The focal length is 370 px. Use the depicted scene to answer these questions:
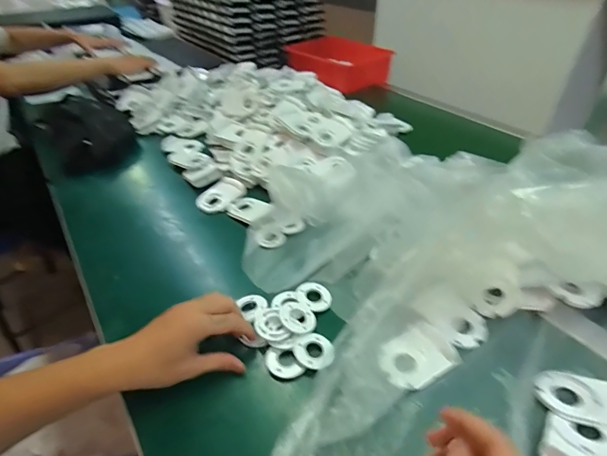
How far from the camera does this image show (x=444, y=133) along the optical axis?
123.8 cm

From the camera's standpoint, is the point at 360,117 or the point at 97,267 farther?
the point at 360,117

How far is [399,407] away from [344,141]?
47.4 cm

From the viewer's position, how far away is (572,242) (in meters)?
0.46

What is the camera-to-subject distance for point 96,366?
348 mm

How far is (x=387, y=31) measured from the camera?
165.3 cm

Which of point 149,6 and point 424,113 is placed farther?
point 149,6

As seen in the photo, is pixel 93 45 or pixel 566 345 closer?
pixel 566 345

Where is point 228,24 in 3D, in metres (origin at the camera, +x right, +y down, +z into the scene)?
(-0.240, -0.645, 1.171)

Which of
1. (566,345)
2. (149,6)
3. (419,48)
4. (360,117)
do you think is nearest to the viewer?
(566,345)

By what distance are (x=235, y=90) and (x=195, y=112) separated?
0.12m

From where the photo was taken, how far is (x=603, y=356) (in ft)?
1.33

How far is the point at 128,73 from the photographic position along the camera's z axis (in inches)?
41.37

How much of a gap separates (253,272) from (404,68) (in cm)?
156.6

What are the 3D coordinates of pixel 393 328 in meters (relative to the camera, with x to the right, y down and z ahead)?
(0.103, 0.114, 0.418)

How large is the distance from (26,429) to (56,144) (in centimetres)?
65.4

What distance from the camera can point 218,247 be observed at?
544 mm

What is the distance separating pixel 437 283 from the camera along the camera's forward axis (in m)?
0.43

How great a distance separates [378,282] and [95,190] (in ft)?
1.96

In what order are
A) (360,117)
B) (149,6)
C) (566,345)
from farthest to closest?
(149,6)
(360,117)
(566,345)

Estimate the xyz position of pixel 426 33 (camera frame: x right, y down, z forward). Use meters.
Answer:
(0.544, -0.856, 1.625)

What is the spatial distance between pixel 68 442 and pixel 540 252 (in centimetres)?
117.3

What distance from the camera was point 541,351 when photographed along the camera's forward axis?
410 millimetres
